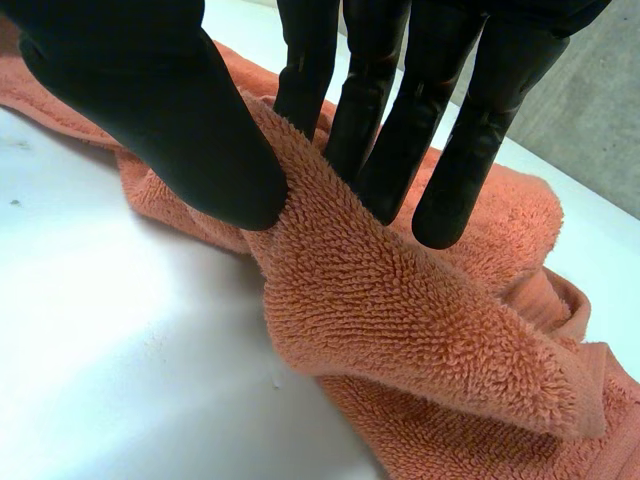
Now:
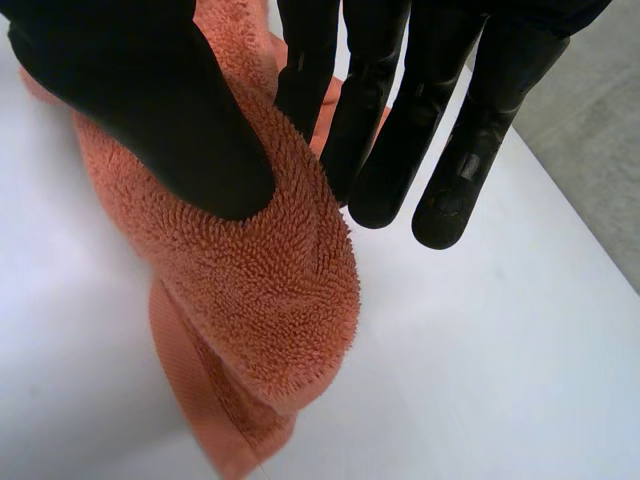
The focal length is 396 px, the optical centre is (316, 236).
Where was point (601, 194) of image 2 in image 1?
[614, 166]
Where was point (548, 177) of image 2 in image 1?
[551, 166]
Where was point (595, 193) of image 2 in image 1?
[607, 167]
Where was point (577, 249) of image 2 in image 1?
[616, 229]
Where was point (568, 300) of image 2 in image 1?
[636, 286]
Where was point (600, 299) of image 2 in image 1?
out of view
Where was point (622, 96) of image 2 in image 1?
[596, 66]
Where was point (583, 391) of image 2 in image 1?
out of view
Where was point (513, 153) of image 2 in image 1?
[508, 152]
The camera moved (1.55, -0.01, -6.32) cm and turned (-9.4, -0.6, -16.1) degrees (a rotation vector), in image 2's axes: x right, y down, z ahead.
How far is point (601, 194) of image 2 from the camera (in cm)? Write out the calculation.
In image 1: (614, 166)
Lens distortion: small
Without the rotation = (614, 166) rotated by (9.4, 0.6, 16.1) degrees = (645, 187)
Shift in x = 645 - 601 = 44 px
Pixels from centre = 645 - 316 = 329 px
Depth = (focal length * move right - pixels from centre * move ahead) / shift = (396 * 1.55 - 329 * (-6.32)) / 44 = (613.8 - (-2079.28)) / 44 = 2693.08 / 44 = 61.2 cm
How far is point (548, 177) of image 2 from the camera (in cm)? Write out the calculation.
In image 1: (551, 166)
Lens distortion: small
Without the rotation = (551, 166) rotated by (9.4, 0.6, 16.1) degrees = (583, 169)
Shift in x = 583 - 548 = 35 px
Pixels from centre = 583 - 316 = 267 px
Depth = (focal length * move right - pixels from centre * move ahead) / shift = (396 * 1.55 - 267 * (-6.32)) / 35 = (613.8 - (-1687.44)) / 35 = 2301.24 / 35 = 65.7 cm
